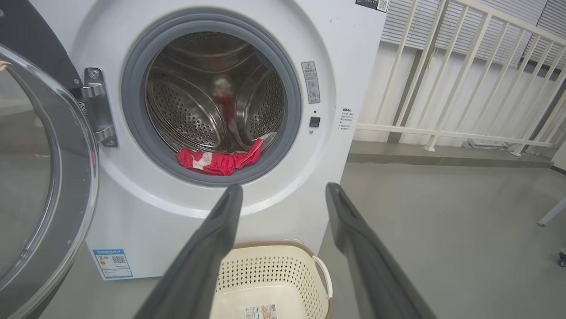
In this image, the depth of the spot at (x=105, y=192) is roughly 41 centimeters.
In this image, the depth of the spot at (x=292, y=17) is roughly 36 centimeters.
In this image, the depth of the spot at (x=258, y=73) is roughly 68 centimeters.
